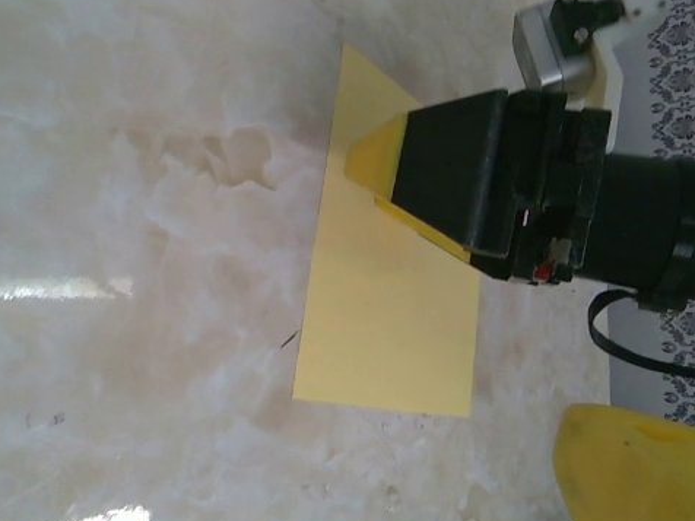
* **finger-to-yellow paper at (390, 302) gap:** 250 millimeters
